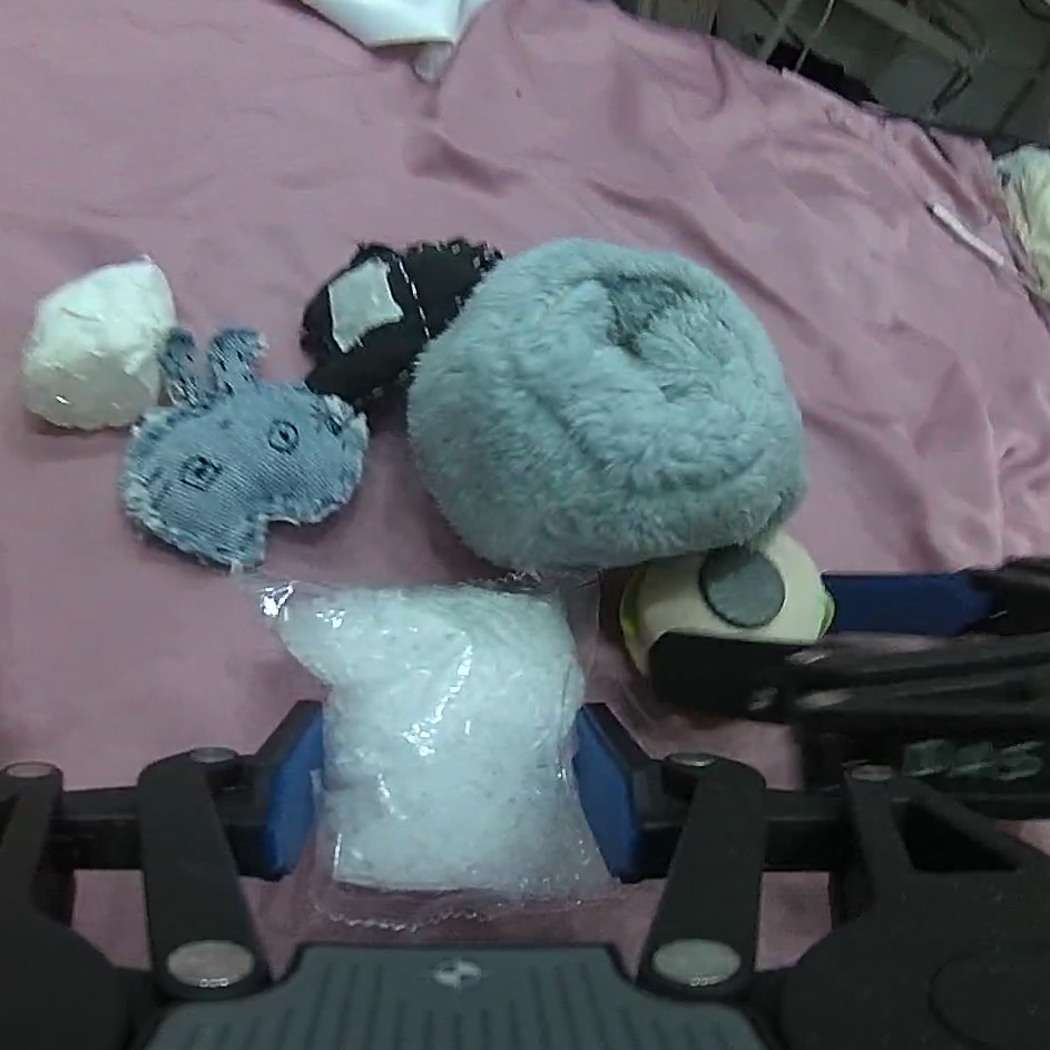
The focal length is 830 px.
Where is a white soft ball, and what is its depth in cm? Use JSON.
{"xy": [101, 330], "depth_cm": 20.5}
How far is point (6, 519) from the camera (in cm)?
19.9
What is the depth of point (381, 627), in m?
0.153
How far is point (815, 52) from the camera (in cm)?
94.2
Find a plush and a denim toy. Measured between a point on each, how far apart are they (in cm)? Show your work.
Plush: pixel (602, 410), depth ≈ 17.5 cm
Denim toy: pixel (237, 455), depth ≈ 20.7 cm
Difference in the image plane ≈ 8.8 cm
Depth difference = 20.7 - 17.5 = 3.2 cm
Distance = sqrt(difference in the image plane^2 + depth difference^2) = sqrt(8.8^2 + 3.2^2) = 9.4 cm
